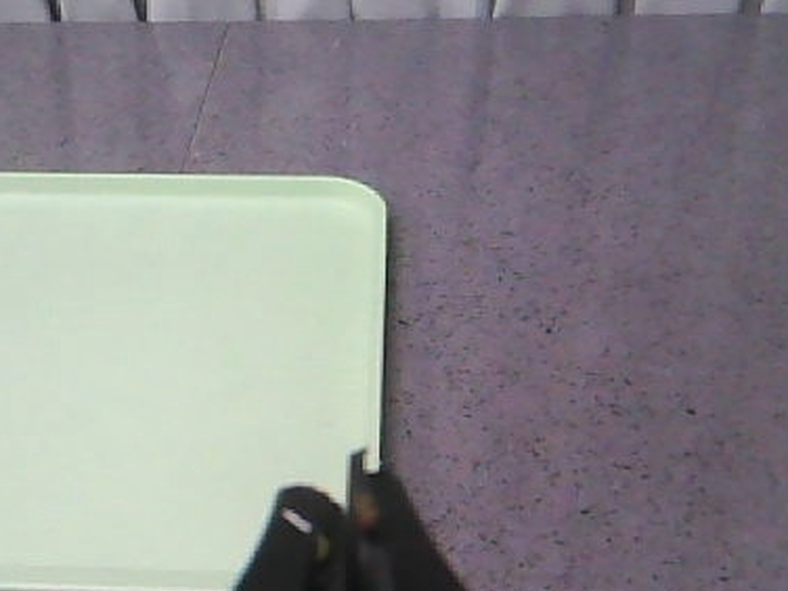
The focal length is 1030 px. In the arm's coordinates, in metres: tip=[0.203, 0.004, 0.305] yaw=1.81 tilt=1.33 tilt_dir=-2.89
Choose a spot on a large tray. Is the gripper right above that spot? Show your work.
Large tray: pixel (17, 376)
Going straight down, the gripper lands: below the image
Error right in the image: about -0.146 m
Error up in the image: about 0.256 m
Image right, in the arm's axes = (cos(yaw), sin(yaw)) = (cos(1.81), sin(1.81)) = (-0.237, 0.972)
Image up, in the arm's axes = (-sin(yaw), cos(yaw)) = (-0.972, -0.237)
Move = error right * image right + error up * image up = -0.146 * (-0.237, 0.972) + 0.256 * (-0.972, -0.237) = (-0.214, -0.203) m
Target = tip + move = (0.203, 0.004) + (-0.214, -0.203) = (-0.011, -0.199) m
Distance to move = sqrt((-0.214)^2 + (-0.203)^2) = 0.295 m
Lined up (within 0.02 m)? 0.295 >= 0.02, so no
